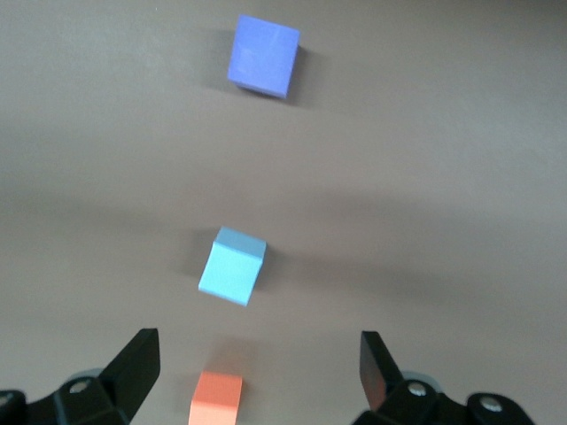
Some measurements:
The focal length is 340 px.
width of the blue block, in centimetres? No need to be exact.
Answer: Approximately 6 centimeters.
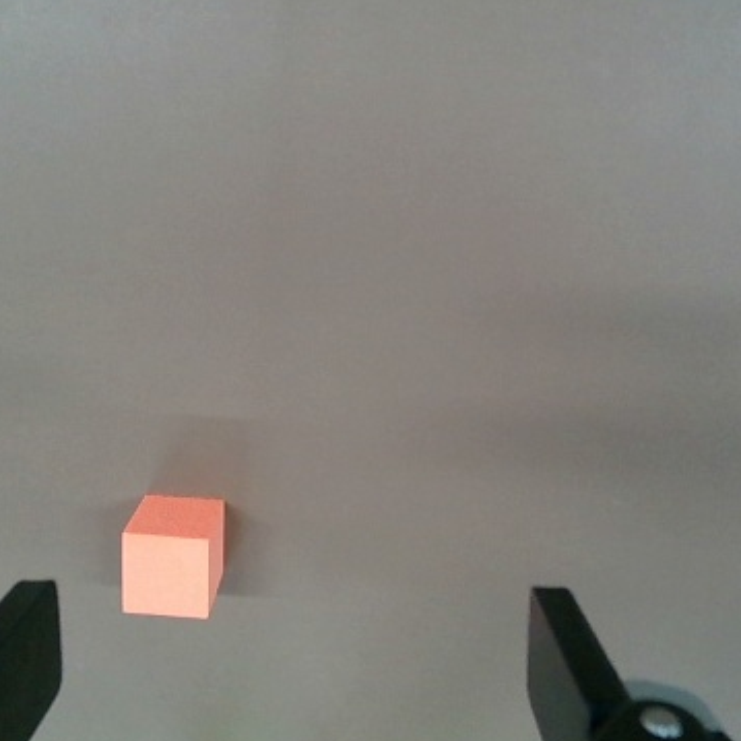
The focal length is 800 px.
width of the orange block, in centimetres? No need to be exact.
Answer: Approximately 7 centimeters.
